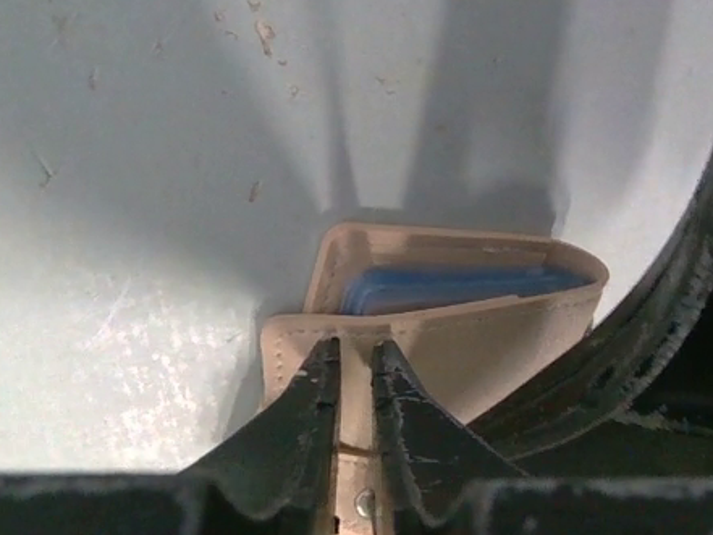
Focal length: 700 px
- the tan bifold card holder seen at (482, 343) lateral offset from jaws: right by 1 inch
